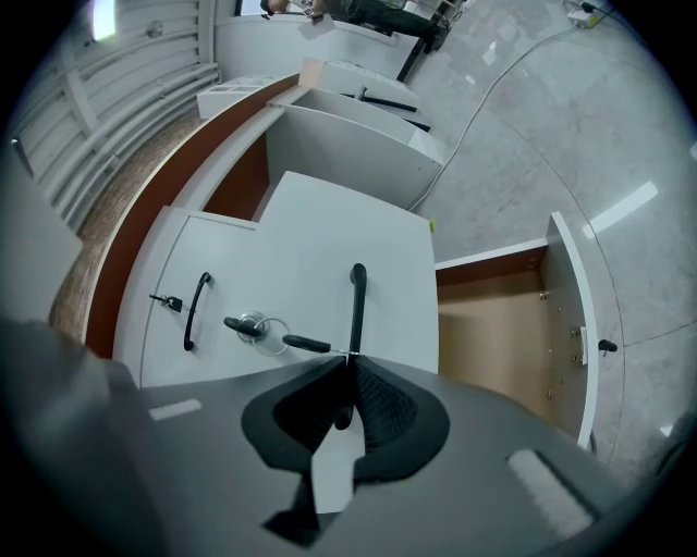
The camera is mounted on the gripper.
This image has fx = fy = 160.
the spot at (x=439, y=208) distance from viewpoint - 55.8 cm
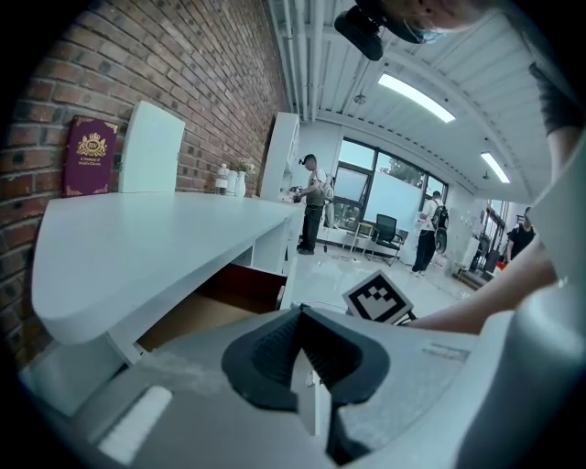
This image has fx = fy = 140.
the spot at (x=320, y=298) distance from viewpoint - 120.4 cm
